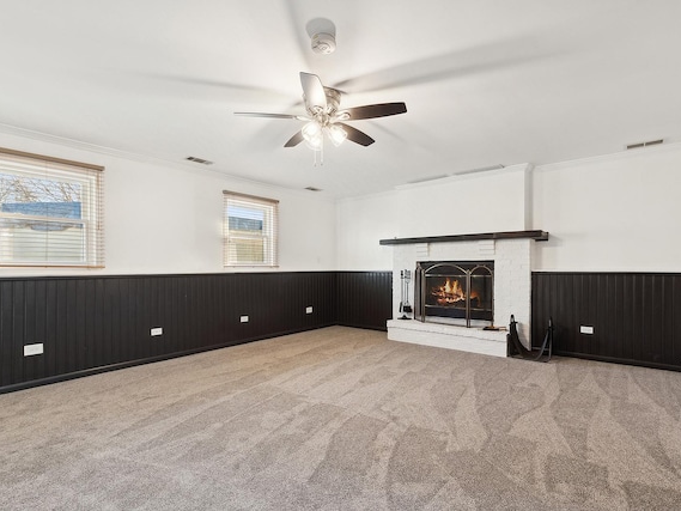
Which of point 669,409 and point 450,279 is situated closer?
point 669,409

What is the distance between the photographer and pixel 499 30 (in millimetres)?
2143

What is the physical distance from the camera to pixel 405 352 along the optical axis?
5.08 meters

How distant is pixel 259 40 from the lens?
2.23 metres

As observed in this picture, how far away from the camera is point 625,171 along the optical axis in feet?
14.8

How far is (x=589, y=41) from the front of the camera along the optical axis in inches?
88.1

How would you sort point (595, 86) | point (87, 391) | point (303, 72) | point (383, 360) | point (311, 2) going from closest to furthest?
point (311, 2) → point (303, 72) → point (595, 86) → point (87, 391) → point (383, 360)

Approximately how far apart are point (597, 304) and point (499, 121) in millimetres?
2844

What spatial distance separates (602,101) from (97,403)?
16.5ft

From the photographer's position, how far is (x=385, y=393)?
3451 mm

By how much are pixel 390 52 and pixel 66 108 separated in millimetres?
2830

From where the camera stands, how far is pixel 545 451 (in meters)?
2.38

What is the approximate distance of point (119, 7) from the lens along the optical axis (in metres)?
1.94

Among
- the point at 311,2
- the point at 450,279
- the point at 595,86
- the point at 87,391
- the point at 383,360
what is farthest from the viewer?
the point at 450,279

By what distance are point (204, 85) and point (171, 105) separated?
54 centimetres

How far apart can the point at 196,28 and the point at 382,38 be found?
1085 millimetres

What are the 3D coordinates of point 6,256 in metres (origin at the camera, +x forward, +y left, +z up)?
(3.62, 3.30, -0.01)

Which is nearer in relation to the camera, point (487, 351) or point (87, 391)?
point (87, 391)

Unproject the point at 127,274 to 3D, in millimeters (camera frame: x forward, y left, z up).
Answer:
(4445, 2583, -234)

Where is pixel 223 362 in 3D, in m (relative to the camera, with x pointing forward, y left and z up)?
(4.59, 1.47, -1.34)

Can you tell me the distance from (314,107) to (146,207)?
3.06 metres

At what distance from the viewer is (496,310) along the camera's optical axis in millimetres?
5273
